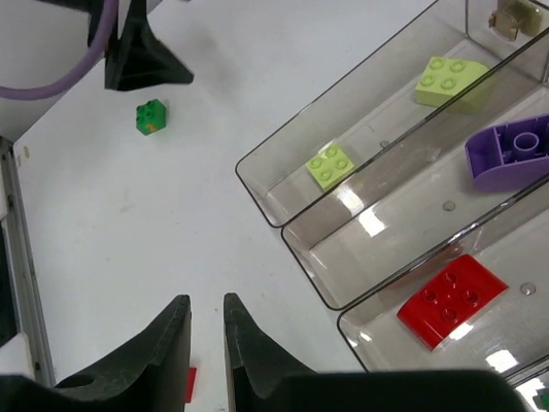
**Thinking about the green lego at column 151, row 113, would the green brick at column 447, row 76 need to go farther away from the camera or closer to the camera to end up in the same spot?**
farther

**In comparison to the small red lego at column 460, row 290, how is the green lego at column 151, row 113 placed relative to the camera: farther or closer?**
farther

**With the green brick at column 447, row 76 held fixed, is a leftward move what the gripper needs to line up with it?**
nope

